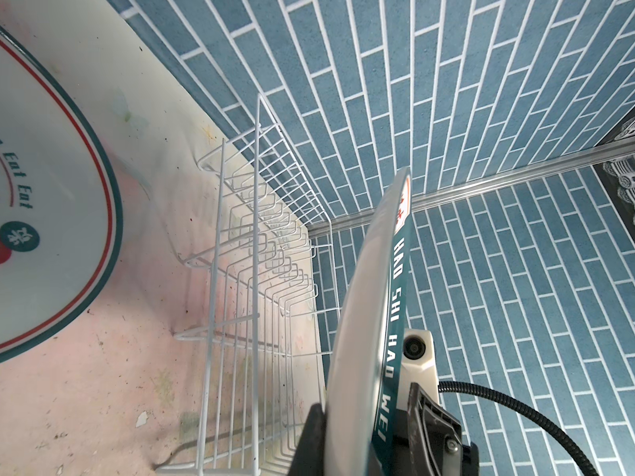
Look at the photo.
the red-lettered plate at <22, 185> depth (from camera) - 7.5 inches
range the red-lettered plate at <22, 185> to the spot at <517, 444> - 36.2 inches
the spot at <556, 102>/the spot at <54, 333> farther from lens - The spot at <556, 102>
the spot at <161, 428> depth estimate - 9.8 inches
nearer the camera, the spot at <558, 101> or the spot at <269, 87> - The spot at <269, 87>
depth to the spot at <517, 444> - 22.6 inches
